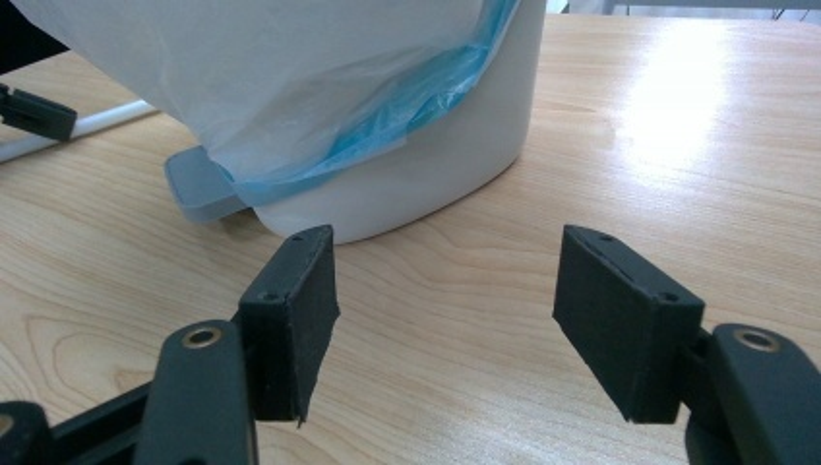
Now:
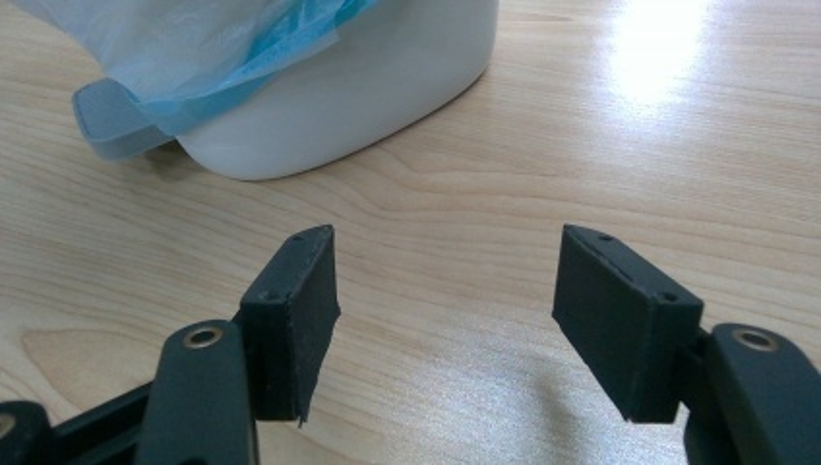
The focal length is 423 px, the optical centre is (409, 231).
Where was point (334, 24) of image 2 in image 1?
[405, 132]
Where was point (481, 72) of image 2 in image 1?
[515, 157]
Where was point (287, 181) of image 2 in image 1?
[343, 247]
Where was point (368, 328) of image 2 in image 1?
[418, 388]
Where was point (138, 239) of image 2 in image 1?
[213, 293]
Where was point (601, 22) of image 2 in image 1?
[621, 115]
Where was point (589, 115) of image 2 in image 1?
[612, 202]
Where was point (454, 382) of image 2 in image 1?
[493, 442]
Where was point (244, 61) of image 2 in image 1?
[327, 155]
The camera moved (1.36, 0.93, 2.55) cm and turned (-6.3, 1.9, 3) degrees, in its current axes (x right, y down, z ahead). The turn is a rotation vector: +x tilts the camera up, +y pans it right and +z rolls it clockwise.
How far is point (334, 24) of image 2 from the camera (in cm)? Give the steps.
In image 1: (405, 132)
Lens distortion: small
Without the rotation = (405, 132) rotated by (6.3, -1.9, -3) degrees = (384, 82)
Parallax in y = 82 - 24 = 58 px
Pixels from centre = 82 - 231 = -149 px
Depth = (focal length * move down - pixels from centre * move ahead) / parallax = (423 * 0.93 - (-149) * 2.55) / 58 = (393.39 - (-379.95)) / 58 = 773.34 / 58 = 13.3 cm
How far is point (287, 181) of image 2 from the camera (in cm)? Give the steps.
In image 1: (343, 247)
Lens distortion: small
Without the rotation = (343, 247) rotated by (6.3, -1.9, -3) degrees = (328, 204)
Parallax in x = 328 - 287 = 41 px
Pixels from centre = 328 - 409 = -81 px
Depth = (focal length * move right - pixels from centre * move ahead) / parallax = (423 * 1.36 - (-81) * 2.55) / 41 = (575.28 - (-206.55)) / 41 = 781.83 / 41 = 19.1 cm
